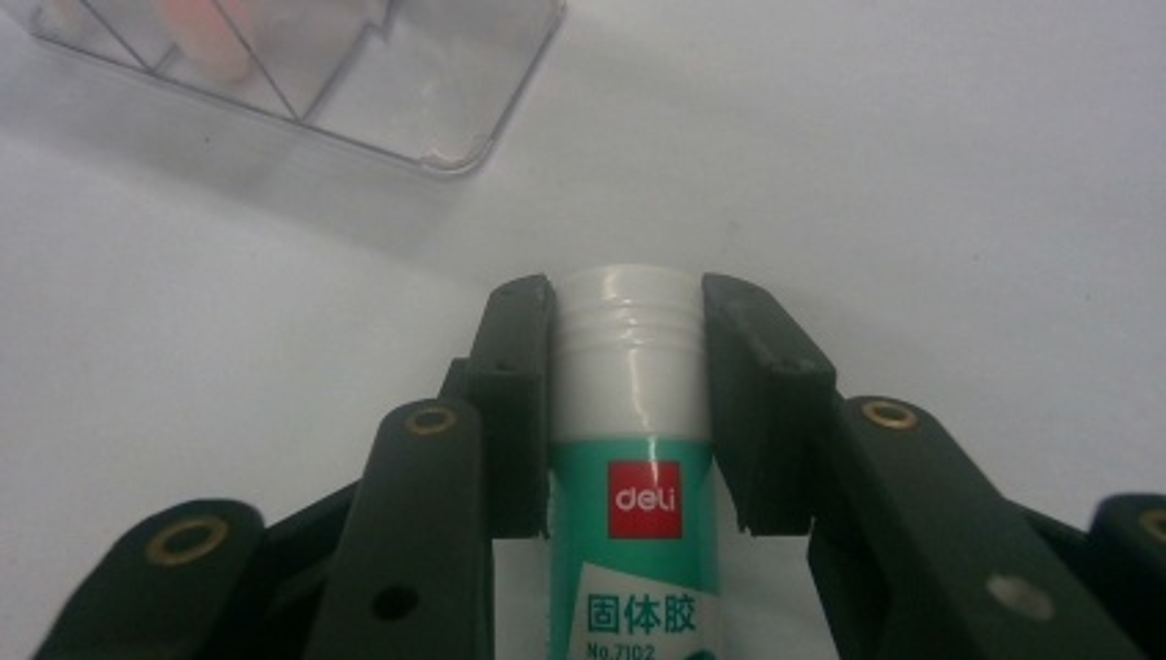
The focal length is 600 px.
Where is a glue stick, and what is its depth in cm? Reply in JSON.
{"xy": [633, 529], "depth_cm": 7.0}
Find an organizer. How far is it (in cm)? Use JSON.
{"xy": [394, 75], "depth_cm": 14.1}
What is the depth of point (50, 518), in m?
0.107
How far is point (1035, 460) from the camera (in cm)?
10.7
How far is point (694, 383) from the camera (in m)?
0.080
